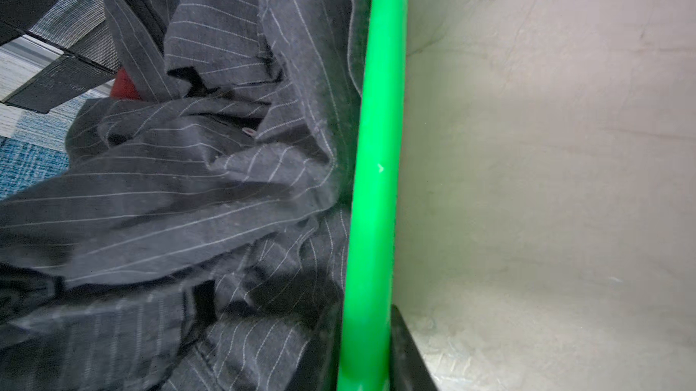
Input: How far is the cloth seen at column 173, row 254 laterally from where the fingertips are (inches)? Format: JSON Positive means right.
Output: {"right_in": -3.5}
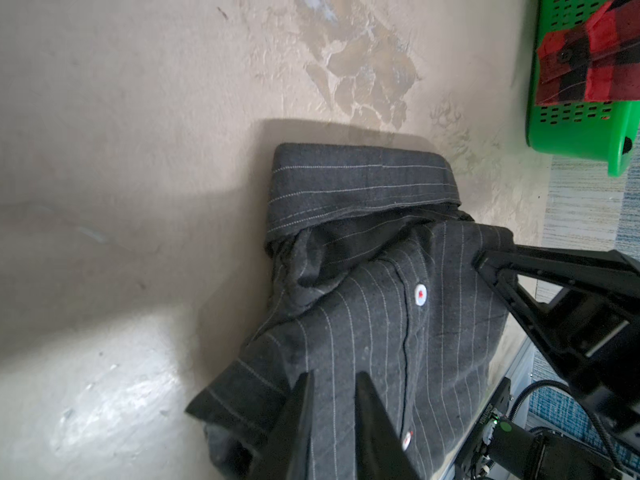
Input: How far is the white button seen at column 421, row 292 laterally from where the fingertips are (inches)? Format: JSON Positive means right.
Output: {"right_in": 2.0}
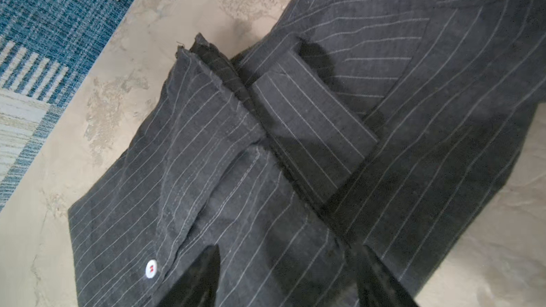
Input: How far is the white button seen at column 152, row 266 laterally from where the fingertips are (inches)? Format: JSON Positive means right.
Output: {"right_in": -3.9}
